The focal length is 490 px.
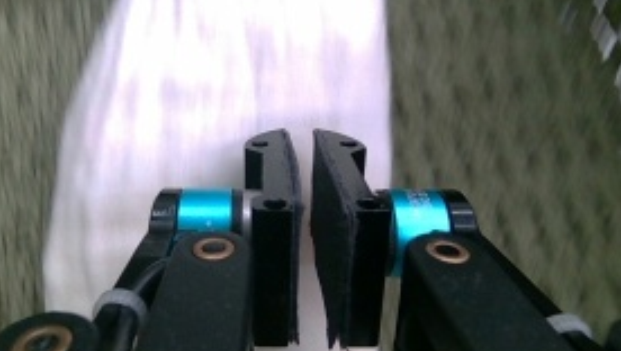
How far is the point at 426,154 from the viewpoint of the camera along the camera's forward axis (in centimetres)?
15.5

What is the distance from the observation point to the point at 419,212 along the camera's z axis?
83mm

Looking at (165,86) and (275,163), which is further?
(165,86)

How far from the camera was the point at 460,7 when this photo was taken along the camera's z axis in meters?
0.17

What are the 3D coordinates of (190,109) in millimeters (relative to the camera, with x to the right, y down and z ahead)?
(-39, -21, 152)

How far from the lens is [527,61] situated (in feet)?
0.54

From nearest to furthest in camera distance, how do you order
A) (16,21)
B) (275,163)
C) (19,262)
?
(275,163), (19,262), (16,21)

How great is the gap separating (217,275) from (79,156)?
0.10m

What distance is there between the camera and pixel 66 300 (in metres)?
0.13

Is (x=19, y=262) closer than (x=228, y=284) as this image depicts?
No

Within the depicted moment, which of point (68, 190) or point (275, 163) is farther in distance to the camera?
point (68, 190)

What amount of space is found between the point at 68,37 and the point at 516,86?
14.9 cm

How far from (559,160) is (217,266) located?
0.13 meters

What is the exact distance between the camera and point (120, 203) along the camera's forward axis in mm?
142

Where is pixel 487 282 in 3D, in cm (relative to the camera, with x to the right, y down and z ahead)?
(2.3, 1.4, 6.8)

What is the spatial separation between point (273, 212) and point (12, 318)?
9.7 centimetres

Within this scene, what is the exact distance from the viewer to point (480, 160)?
0.15 meters

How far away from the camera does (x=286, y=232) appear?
82 millimetres

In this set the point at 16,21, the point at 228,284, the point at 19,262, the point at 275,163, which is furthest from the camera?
the point at 16,21

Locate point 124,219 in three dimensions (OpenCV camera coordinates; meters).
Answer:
(-0.055, 0.013, 0.141)

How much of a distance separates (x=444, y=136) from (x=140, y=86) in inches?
3.85

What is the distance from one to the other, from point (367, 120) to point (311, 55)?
0.03 metres

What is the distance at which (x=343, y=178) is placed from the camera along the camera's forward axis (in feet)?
0.30
